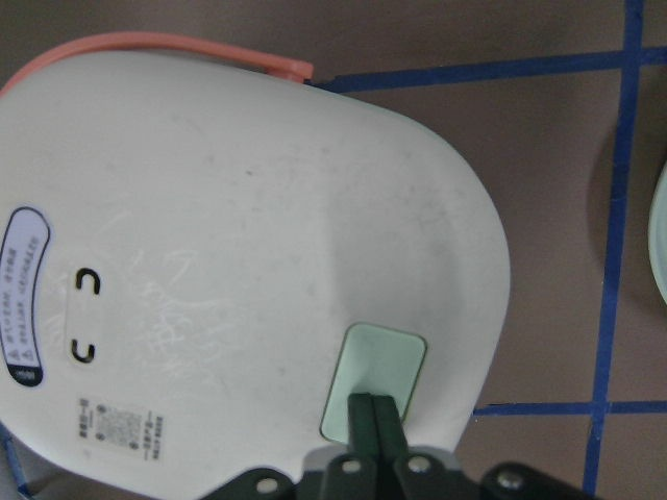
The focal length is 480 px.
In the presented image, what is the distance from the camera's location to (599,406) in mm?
346

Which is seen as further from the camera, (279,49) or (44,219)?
(279,49)

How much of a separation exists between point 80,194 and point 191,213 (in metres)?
0.034

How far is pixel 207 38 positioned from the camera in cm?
29.8

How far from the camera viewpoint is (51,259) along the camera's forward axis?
148mm

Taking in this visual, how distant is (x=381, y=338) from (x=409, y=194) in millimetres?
44

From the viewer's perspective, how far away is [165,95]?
0.139 m

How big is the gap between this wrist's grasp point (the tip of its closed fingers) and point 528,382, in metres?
0.227

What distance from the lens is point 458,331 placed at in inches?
5.80

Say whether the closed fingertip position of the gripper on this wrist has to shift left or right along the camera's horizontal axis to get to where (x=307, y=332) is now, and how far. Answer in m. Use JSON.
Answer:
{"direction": "left", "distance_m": 0.021}

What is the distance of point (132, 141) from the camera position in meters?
0.139

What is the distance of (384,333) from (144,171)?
8.5 centimetres

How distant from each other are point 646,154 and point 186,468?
302mm

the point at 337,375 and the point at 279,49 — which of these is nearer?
the point at 337,375

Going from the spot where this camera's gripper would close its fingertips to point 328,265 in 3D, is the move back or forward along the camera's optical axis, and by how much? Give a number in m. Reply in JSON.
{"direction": "back", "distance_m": 0.018}

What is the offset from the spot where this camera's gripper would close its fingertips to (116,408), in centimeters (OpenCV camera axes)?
(-8.5, -0.6, 0.1)

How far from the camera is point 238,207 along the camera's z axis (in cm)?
13.9

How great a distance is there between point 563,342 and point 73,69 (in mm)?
325

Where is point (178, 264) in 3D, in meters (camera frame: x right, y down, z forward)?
(-0.048, 0.005, 0.144)

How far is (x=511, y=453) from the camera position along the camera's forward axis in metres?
0.365

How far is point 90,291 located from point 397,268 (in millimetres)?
95

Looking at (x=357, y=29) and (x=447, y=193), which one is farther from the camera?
(x=357, y=29)

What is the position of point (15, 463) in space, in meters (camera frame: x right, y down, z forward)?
(-0.284, 0.189, 0.417)

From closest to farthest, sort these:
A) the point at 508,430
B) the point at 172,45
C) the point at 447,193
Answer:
the point at 447,193
the point at 172,45
the point at 508,430

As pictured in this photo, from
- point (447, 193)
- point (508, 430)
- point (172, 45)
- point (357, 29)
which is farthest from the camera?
point (508, 430)

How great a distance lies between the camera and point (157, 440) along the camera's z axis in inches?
6.40

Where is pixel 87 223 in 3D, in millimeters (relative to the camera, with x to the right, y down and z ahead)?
(-76, -7, 144)
